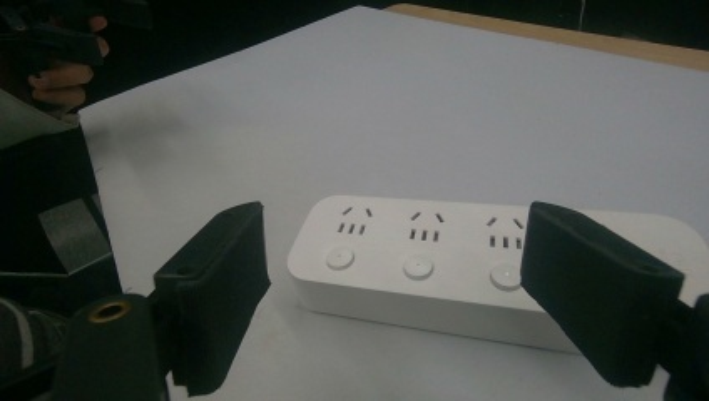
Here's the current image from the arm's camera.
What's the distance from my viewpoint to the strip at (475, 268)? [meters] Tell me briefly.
Relative to the camera, the strip at (475, 268) sits at a depth of 0.177 m.
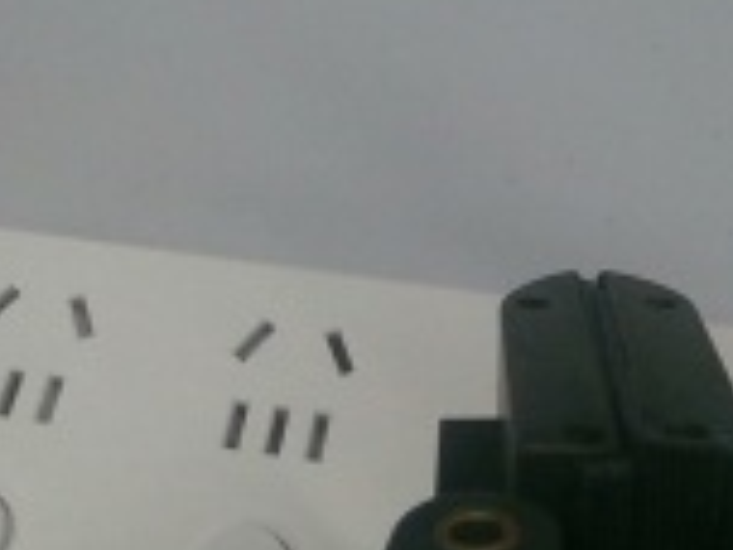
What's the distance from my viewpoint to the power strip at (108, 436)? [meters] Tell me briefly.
Relative to the camera, the power strip at (108, 436) sits at a depth of 0.161 m.
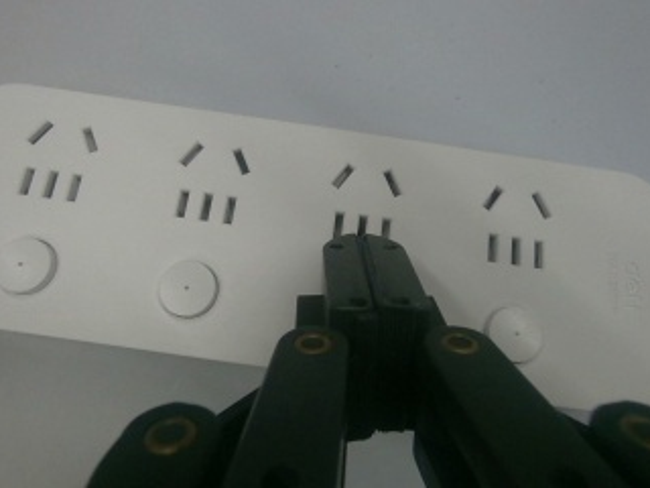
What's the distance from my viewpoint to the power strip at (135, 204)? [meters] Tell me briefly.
Relative to the camera, the power strip at (135, 204) sits at a depth of 0.114 m.
